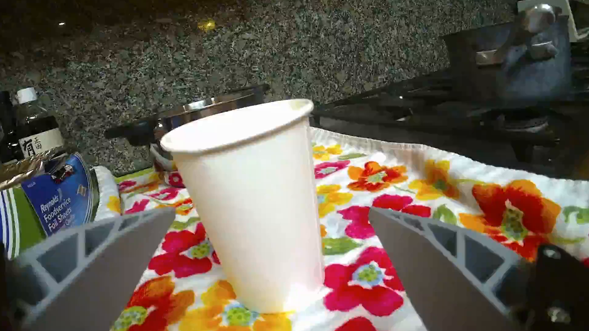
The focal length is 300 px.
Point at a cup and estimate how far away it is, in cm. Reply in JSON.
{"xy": [242, 160], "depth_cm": 13.0}
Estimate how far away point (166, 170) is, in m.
0.416
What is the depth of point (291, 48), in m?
0.680
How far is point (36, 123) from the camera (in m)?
0.435
